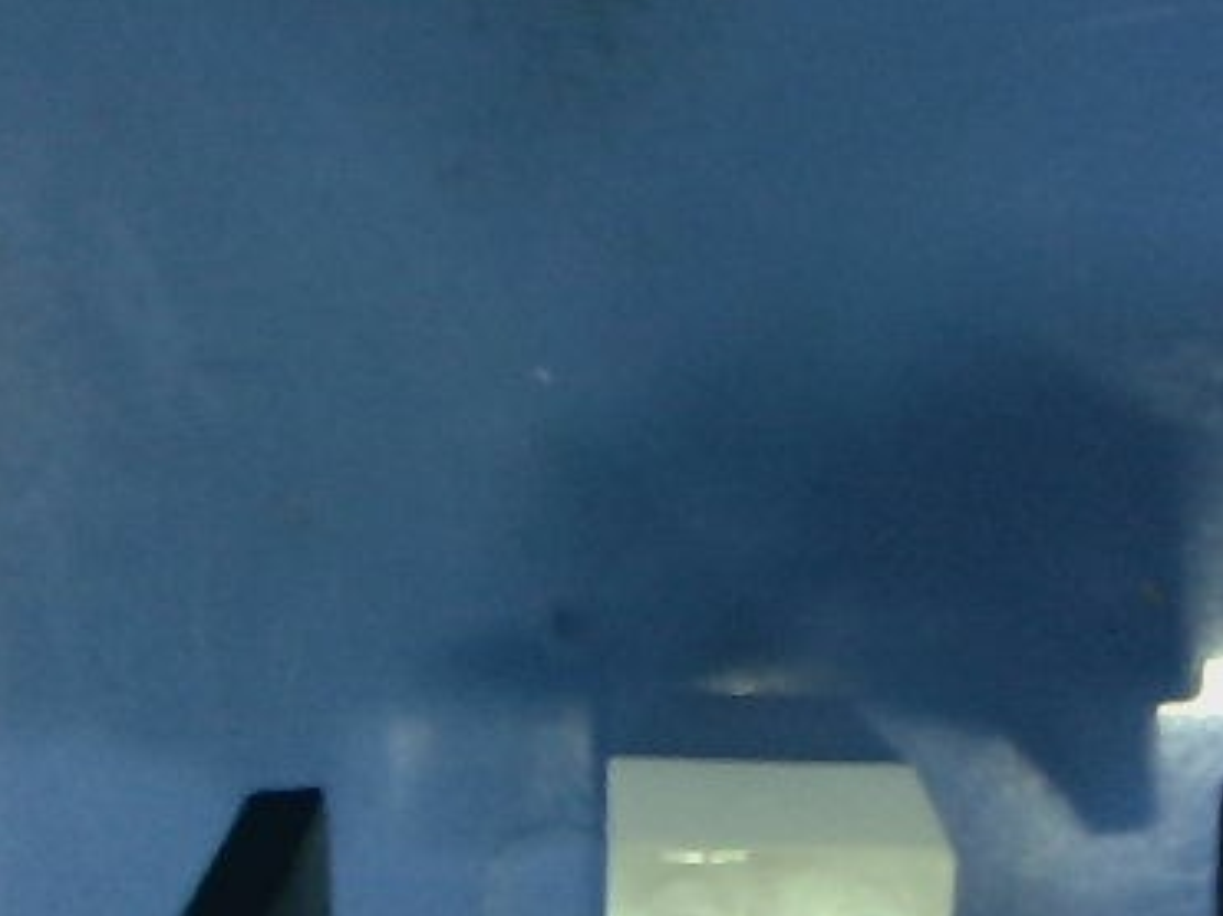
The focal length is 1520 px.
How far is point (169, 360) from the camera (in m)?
0.175
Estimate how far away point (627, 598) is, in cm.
17.9
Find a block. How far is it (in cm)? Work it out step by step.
Location: (779, 887)
Edges: (607, 903), (950, 911)
Apparent size = √((950 - 607)² + (911 - 903)²) = 343 px
Actual size ≈ 3.6 cm
Depth = focal length × actual size / apparent size = 1520 × 3.6 / 343 = 16.0 cm
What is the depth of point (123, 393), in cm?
17.5
